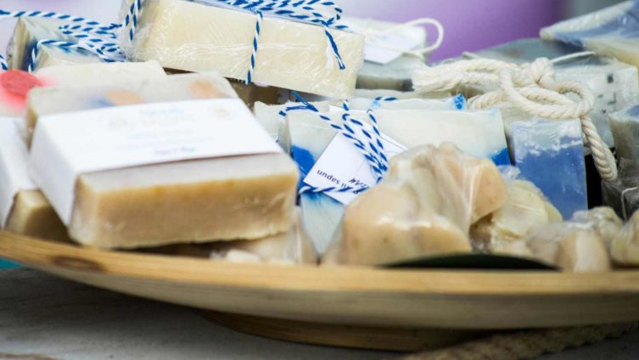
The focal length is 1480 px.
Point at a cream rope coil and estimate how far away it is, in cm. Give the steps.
Pixel: (523, 96)
Edges: (417, 70), (613, 156)
Size in pixels = sqrt((613 - 417)^2 + (156 - 70)^2) = 214 px
Real size: about 7.8 cm
Distance = focal length * real size / size in pixels = 1480 * 7.8 / 214 = 53.9 cm
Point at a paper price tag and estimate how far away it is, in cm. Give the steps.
Pixel: (346, 167)
Edges: (308, 184), (398, 143)
Size in pixels = sqrt((398 - 308)^2 + (184 - 143)^2) = 99 px
Real size: about 3.4 cm
Distance = focal length * real size / size in pixels = 1480 * 3.4 / 99 = 50.8 cm
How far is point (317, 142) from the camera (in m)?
0.51
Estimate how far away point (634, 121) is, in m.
0.53
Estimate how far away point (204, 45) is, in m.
0.54
